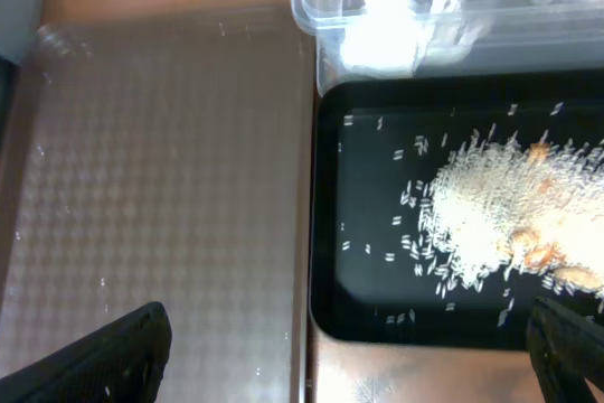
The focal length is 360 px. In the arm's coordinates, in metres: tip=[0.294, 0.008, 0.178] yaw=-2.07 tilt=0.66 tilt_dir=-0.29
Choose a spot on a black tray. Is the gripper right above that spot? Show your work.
Black tray: pixel (368, 289)
Where the gripper would land: (380, 297)
Error right in the image: about -0.009 m
Error up in the image: about 0.006 m
Image right, in the arm's axes = (cos(yaw), sin(yaw)) = (cos(-2.07), sin(-2.07)) = (-0.479, -0.878)
Image up, in the arm's axes = (-sin(yaw), cos(yaw)) = (0.878, -0.479)
Move = error right * image right + error up * image up = -0.009 * (-0.479, -0.878) + 0.006 * (0.878, -0.479) = (0.010, 0.005) m
Goal = tip + move = (0.294, 0.008) + (0.010, 0.005) = (0.304, 0.013) m
Distance to move = sqrt(0.010^2 + 0.005^2) = 0.011 m
Lined up (within 0.02 m)? 0.011 < 0.02, so yes
